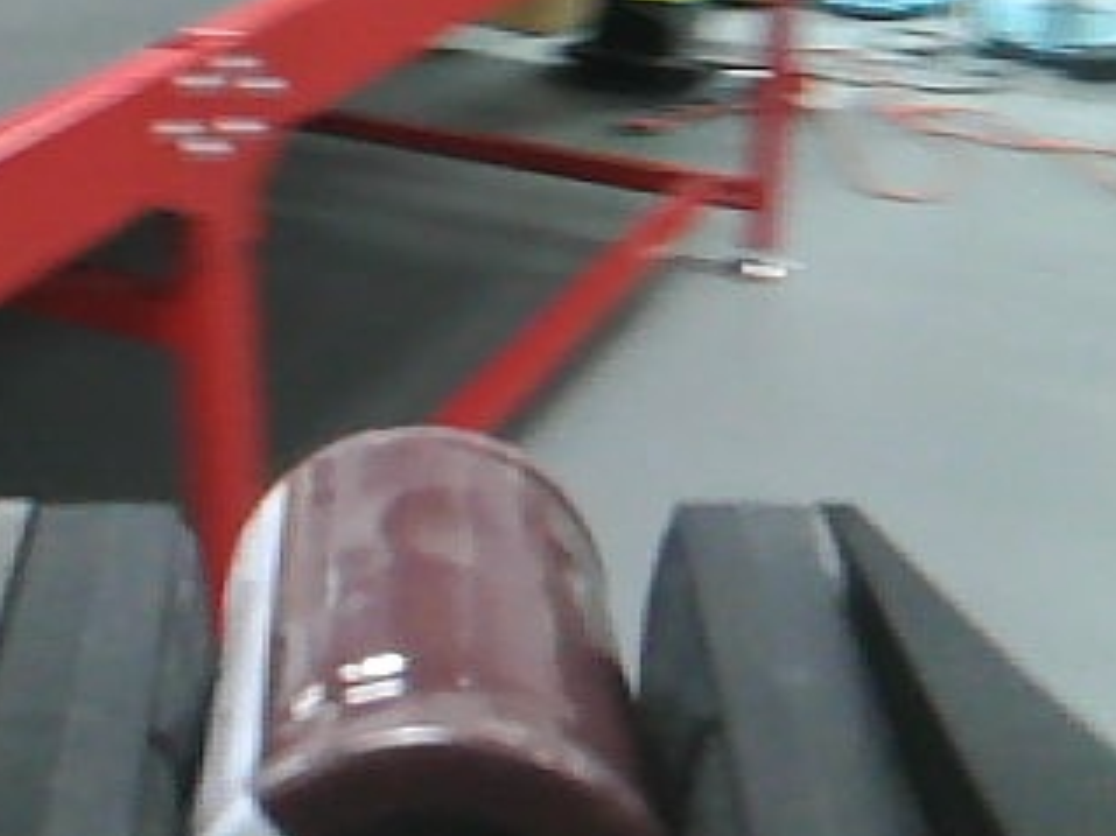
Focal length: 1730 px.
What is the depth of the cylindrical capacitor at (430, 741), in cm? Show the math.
Real size ≈ 2.5 cm
Edges: (208, 741), (638, 741)
Apparent size = 638 - 208 = 430 px
Distance = focal length * real size / apparent size = 1730 * 2.5 / 430 = 10.1 cm
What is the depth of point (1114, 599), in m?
1.71
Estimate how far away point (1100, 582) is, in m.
1.73
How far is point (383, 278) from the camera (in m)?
2.39
